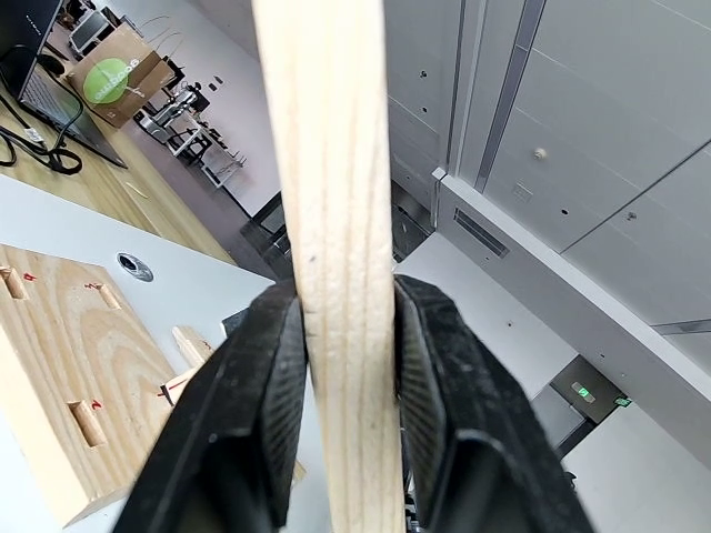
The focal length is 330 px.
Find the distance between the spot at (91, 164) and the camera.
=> Around 26.5 inches
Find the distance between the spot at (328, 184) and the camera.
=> Around 2.8 inches
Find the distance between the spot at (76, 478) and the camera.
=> Around 7.8 inches
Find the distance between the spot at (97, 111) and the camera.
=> Around 40.8 inches
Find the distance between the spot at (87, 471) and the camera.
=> Around 8.1 inches
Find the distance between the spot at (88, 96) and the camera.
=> Around 40.5 inches
